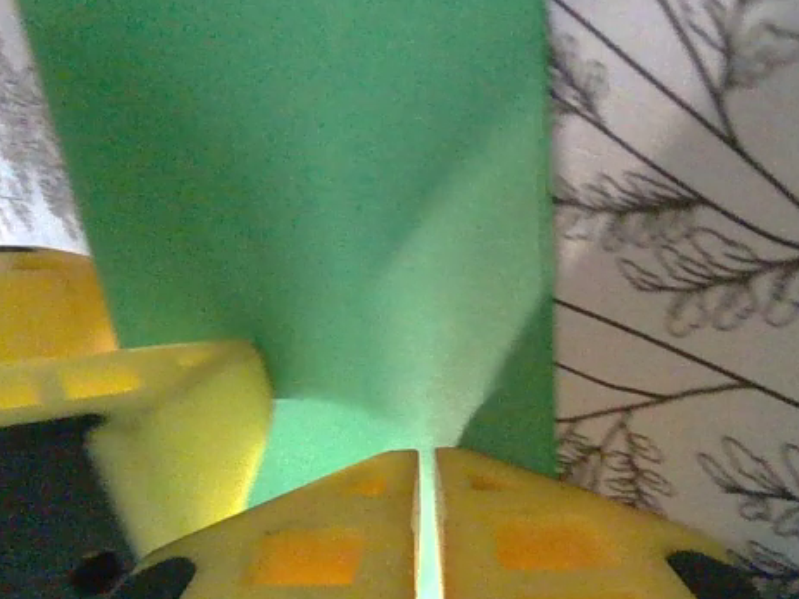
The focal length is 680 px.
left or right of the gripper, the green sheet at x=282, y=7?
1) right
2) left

2) left

